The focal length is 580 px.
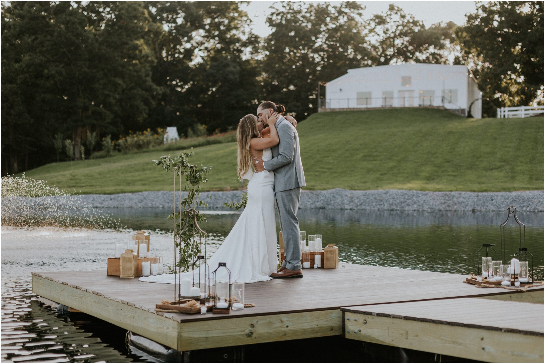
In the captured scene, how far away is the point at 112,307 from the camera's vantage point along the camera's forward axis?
5.96m

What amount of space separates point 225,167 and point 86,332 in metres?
27.0

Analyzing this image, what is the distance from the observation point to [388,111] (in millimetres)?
45562

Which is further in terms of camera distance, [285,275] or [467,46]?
[467,46]

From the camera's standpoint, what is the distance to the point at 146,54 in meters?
52.0

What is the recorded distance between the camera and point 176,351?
5.20 m

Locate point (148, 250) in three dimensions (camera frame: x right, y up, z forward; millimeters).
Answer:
(-1702, -941, 8023)

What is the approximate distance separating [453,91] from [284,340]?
4345cm

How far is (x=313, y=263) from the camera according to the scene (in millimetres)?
8633

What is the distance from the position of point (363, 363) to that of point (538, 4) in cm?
4636

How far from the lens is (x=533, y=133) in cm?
3422

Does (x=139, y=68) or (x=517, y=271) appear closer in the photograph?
(x=517, y=271)

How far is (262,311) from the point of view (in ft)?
17.3

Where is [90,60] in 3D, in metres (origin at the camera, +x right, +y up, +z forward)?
(-15.63, 10.38, 49.97)

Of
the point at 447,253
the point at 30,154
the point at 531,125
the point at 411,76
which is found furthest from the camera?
the point at 30,154

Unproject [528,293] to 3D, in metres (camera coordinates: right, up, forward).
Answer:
(2.91, -1.27, 6.61)

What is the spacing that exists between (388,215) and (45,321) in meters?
17.8

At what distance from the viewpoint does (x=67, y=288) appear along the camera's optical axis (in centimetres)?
707

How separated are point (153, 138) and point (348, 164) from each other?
21550 mm

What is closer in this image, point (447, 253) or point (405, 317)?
point (405, 317)

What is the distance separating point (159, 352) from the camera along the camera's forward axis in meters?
5.36

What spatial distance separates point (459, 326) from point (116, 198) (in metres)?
25.3

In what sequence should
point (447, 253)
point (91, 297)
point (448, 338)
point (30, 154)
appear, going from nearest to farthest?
point (448, 338) < point (91, 297) < point (447, 253) < point (30, 154)
